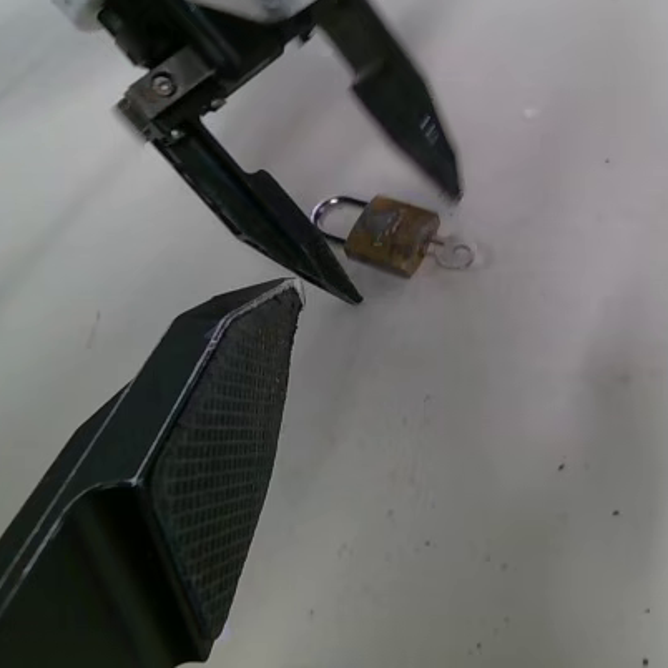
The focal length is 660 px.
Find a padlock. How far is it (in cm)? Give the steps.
Pixel: (391, 240)
Edges: (315, 210), (473, 262)
Size in the image = √((473 - 315)² + (262 - 210)²) = 166 px
True size ≈ 5.5 cm
Depth = focal length · true size / size in the image = 660 · 5.5 / 166 = 21.9 cm
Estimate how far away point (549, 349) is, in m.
0.178
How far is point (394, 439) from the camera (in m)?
0.170
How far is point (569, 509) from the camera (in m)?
0.154
